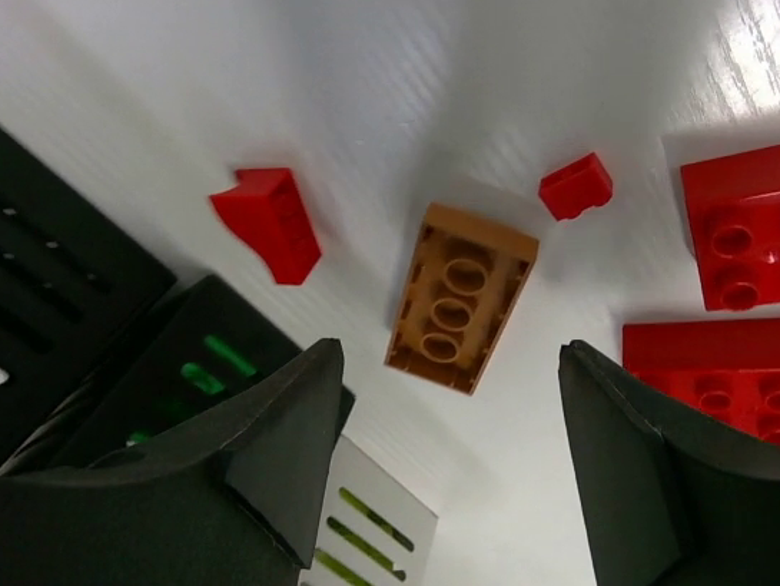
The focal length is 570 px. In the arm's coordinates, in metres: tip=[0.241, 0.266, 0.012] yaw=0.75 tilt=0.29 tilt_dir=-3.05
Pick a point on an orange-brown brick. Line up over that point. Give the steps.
Orange-brown brick: at (462, 297)
Going straight down, the gripper lands at: (464, 301)
Error right in the picture ≈ -0.001 m
Error up in the picture ≈ -0.001 m
Picture right, in the arm's axes = (cos(yaw), sin(yaw)) = (cos(0.75), sin(0.75)) = (0.732, 0.682)
Picture up, in the arm's axes = (-sin(yaw), cos(yaw)) = (-0.682, 0.732)
Move = error right · picture right + error up · picture up = -0.001 · (0.732, 0.682) + (-0.001) · (-0.682, 0.732) = (0.000, -0.001) m
Goal = tip + move = (0.241, 0.266) + (0.000, -0.001) = (0.241, 0.265) m
Length of the move = √(0.000² + (-0.001)²) = 0.001 m
Lined up before the move (within 0.02 m)? 0.001 < 0.02, so yes
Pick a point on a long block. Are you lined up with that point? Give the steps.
Long block: at (753, 361)
Going straight down, the gripper lands at: (464, 301)
Error right in the picture ≈ 0.079 m
Error up in the picture ≈ -0.003 m
Picture right, in the arm's axes = (cos(yaw), sin(yaw)) = (cos(0.75), sin(0.75)) = (0.732, 0.682)
Picture up, in the arm's axes = (-sin(yaw), cos(yaw)) = (-0.682, 0.732)
Move = error right · picture right + error up · picture up = 0.079 · (0.732, 0.682) + (-0.003) · (-0.682, 0.732) = (0.060, 0.052) m
Goal = tip + move = (0.241, 0.266) + (0.060, 0.052) = (0.301, 0.318) m
Length of the move = √(0.060² + 0.052²) = 0.079 m
Lined up (within 0.02 m)? 0.079 ≥ 0.02, so no
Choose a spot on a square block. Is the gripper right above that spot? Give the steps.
Square block: at (767, 219)
Going straight down, the gripper lands at: (464, 301)
Error right in the picture ≈ 0.067 m
Error up in the picture ≈ 0.043 m
Picture right, in the arm's axes = (cos(yaw), sin(yaw)) = (cos(0.75), sin(0.75)) = (0.732, 0.682)
Picture up, in the arm's axes = (-sin(yaw), cos(yaw)) = (-0.682, 0.732)
Move = error right · picture right + error up · picture up = 0.067 · (0.732, 0.682) + 0.043 · (-0.682, 0.732) = (0.020, 0.077) m
Goal = tip + move = (0.241, 0.266) + (0.020, 0.077) = (0.261, 0.343) m
Length of the move = √(0.020² + 0.077²) = 0.080 m
Lined up (within 0.02 m)? 0.080 ≥ 0.02, so no
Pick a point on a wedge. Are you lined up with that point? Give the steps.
Wedge: at (274, 219)
Going straight down, the gripper lands at: (464, 301)
Error right in the picture ≈ -0.054 m
Error up in the picture ≈ 0.021 m
Picture right, in the arm's axes = (cos(yaw), sin(yaw)) = (cos(0.75), sin(0.75)) = (0.732, 0.682)
Picture up, in the arm's axes = (-sin(yaw), cos(yaw)) = (-0.682, 0.732)
Move = error right · picture right + error up · picture up = -0.054 · (0.732, 0.682) + 0.021 · (-0.682, 0.732) = (-0.054, -0.021) m
Goal = tip + move = (0.241, 0.266) + (-0.054, -0.021) = (0.187, 0.245) m
Length of the move = √((-0.054)² + (-0.021)²) = 0.058 m
Lined up (within 0.02 m)? 0.058 ≥ 0.02, so no
